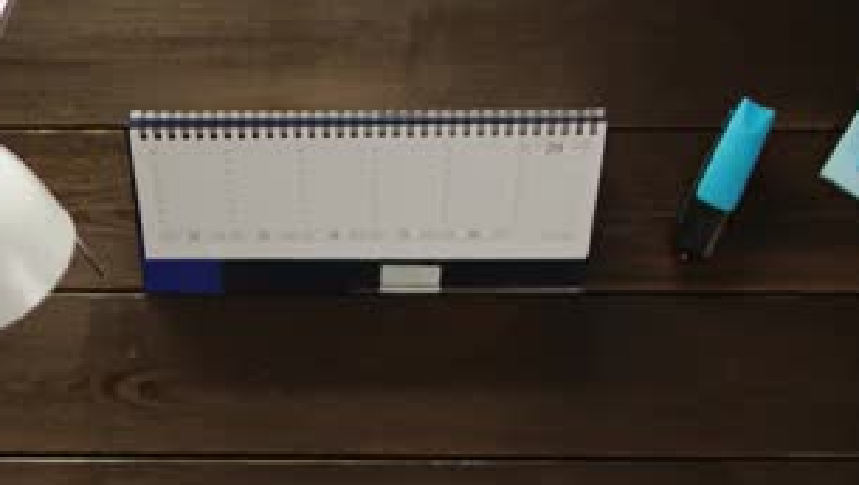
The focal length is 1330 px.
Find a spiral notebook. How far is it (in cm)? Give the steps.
Pixel: (367, 201)
Edges: (142, 201), (598, 195)
Size in the image = sqrt((598 - 142)^2 + (201 - 195)^2) = 456 px
Real size: about 29.8 cm
Distance from the camera = focal length * real size / size in the image = 1330 * 29.8 / 456 = 86.9 cm
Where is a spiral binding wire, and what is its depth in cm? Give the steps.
Pixel: (367, 125)
Edges: (130, 125), (604, 125)
Size in the image = 604 - 130 = 474 px
Real size: about 29.6 cm
Distance from the camera = focal length * real size / size in the image = 1330 * 29.6 / 474 = 83.1 cm
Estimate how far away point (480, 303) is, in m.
0.942
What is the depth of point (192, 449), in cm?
95.2
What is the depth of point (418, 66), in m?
0.941
